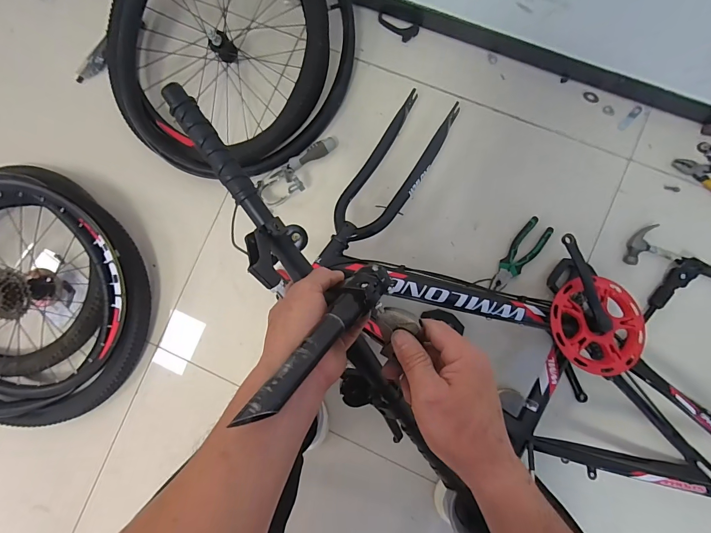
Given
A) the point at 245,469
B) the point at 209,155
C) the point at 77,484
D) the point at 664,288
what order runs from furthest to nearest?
1. the point at 77,484
2. the point at 664,288
3. the point at 209,155
4. the point at 245,469

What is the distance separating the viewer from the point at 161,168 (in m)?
0.763

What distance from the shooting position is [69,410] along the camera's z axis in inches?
30.44

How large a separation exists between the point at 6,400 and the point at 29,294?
272 mm

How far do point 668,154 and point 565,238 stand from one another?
351mm

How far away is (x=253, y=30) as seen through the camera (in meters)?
0.753

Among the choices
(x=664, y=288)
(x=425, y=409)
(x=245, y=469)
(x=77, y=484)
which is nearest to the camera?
(x=245, y=469)

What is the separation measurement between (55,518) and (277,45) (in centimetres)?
117.3

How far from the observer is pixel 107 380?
2.441 ft

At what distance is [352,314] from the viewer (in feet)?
0.999

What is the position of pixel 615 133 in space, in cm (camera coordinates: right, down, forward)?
(54.8, -27.9, 71.5)

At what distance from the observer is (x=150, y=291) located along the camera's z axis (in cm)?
78.8

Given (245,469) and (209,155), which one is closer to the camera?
(245,469)

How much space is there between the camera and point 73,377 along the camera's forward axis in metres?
0.773

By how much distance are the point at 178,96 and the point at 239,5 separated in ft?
2.223

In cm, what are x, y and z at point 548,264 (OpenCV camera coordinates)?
(41.4, -0.4, 72.6)

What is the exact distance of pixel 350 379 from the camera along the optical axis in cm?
41.9

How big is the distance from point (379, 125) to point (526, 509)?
745 millimetres

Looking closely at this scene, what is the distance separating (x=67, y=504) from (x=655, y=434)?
127.0 cm

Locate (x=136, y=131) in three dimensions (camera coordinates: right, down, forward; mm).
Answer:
(-486, -300, 756)

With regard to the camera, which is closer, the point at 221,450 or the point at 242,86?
the point at 221,450

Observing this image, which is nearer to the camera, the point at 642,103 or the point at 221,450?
the point at 221,450

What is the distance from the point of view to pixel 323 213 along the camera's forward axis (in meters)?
0.784
